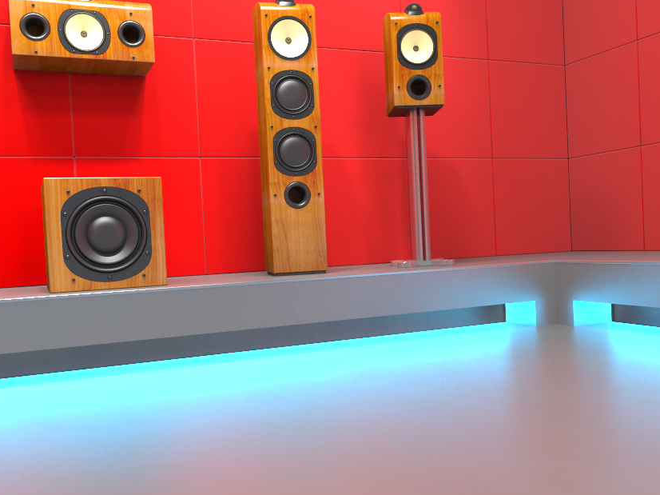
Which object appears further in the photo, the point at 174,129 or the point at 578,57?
the point at 578,57

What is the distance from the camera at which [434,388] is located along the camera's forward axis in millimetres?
1730

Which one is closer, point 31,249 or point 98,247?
point 98,247

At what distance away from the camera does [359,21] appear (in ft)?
10.9

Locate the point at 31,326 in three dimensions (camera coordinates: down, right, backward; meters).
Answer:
(0.23, -0.85, -2.04)

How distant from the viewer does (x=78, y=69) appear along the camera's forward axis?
2.80 m

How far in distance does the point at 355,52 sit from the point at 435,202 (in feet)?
2.67

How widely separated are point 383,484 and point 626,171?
283 cm

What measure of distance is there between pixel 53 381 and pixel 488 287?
1.54 meters

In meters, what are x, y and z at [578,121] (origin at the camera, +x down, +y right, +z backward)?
(-0.67, 1.32, -3.73)

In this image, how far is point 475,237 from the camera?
11.7 feet

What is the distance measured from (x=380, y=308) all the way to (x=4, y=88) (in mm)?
1656

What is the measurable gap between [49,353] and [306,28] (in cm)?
145

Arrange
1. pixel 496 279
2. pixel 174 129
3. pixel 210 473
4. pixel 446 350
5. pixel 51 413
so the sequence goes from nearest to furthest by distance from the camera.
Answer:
1. pixel 210 473
2. pixel 51 413
3. pixel 446 350
4. pixel 496 279
5. pixel 174 129

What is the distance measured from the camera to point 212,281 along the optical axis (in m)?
2.46

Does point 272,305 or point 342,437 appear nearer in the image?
point 342,437

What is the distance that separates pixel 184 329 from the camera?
221 cm

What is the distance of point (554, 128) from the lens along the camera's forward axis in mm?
3775

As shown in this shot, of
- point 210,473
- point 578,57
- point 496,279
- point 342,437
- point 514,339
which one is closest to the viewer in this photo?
point 210,473

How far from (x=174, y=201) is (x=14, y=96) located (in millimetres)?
713

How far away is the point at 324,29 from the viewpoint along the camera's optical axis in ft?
10.7

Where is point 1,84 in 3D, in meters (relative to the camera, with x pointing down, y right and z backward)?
(-0.62, -1.25, -2.74)

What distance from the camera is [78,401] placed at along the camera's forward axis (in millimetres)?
1792
